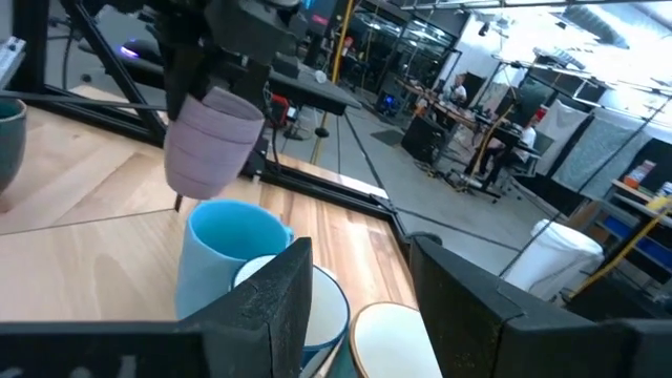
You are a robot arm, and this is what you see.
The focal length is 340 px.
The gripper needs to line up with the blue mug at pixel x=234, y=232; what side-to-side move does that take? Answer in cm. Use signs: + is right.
-10.9
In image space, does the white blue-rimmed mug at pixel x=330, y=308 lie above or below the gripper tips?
below
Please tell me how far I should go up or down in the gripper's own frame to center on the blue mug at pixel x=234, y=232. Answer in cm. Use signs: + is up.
-10.2
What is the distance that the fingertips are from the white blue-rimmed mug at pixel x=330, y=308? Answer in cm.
15.1
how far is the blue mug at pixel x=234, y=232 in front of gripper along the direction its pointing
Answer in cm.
20.7
